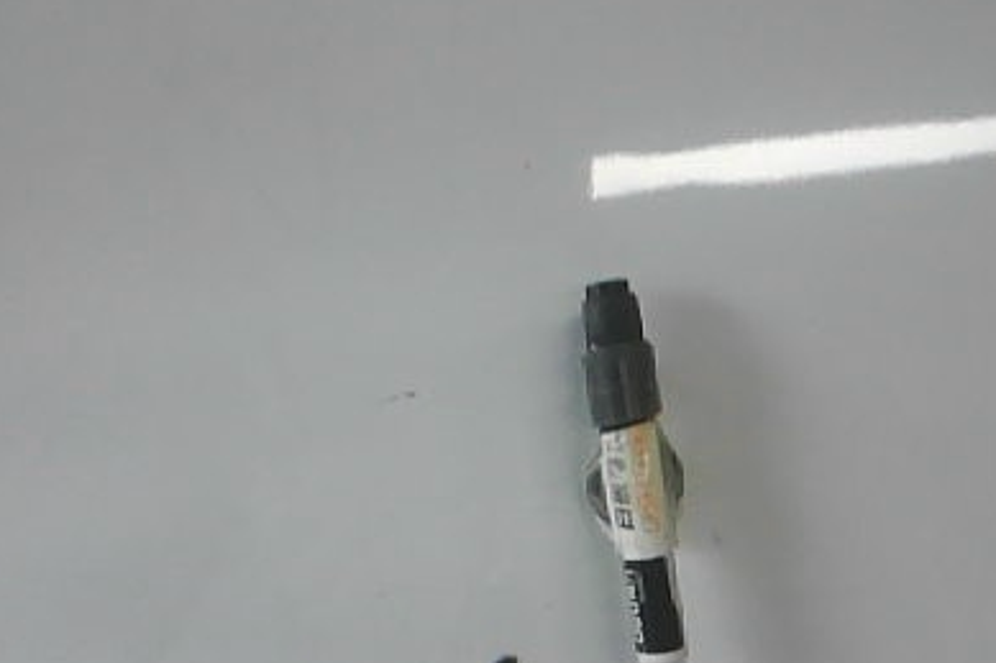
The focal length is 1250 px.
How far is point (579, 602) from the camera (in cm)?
38.7
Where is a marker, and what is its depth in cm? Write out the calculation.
Position in the image: (620, 375)
Endpoints: (608, 517), (673, 508)
Apparent span = √((673 − 608)² + (517 − 508)²) = 66 px
Physical span ≈ 1.9 cm
Distance = focal length × physical span ÷ apparent span = 1250 × 1.9 ÷ 66 = 36.0 cm
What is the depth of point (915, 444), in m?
0.374
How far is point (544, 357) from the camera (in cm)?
37.0
